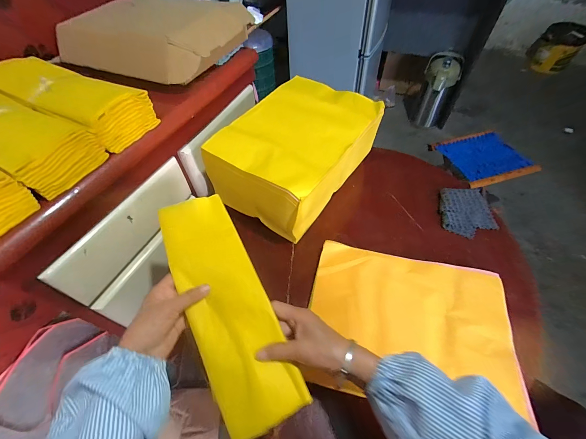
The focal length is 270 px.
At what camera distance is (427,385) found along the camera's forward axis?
301mm

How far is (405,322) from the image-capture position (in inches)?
19.99

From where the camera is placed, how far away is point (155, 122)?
1.780 feet

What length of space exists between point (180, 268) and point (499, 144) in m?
1.34

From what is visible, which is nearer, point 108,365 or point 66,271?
point 108,365

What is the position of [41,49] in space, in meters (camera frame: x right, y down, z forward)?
(-0.678, -0.459, 0.736)

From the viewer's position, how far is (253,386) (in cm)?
34.5

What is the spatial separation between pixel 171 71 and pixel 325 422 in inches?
29.08

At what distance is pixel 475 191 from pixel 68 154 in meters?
0.87

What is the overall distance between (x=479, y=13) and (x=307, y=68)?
38.59 inches

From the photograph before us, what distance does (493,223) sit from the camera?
2.125 ft

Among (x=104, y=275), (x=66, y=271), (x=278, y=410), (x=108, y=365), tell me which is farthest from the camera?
(x=104, y=275)

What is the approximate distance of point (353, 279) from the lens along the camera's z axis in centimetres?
54.4

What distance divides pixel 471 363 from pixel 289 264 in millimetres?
369

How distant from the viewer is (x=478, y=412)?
10.85 inches

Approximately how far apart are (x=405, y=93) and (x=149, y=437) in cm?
230.9

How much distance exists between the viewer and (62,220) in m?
0.45

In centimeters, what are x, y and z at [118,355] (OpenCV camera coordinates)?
(-20.1, 15.7, 31.3)

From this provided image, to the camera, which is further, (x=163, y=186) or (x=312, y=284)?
(x=163, y=186)

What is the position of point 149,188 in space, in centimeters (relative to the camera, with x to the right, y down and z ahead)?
(-30.9, -6.7, 58.9)

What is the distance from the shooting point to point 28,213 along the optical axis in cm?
40.9

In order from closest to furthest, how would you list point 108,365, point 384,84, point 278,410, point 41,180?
point 108,365 < point 278,410 < point 41,180 < point 384,84

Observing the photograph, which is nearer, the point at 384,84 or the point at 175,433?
the point at 175,433
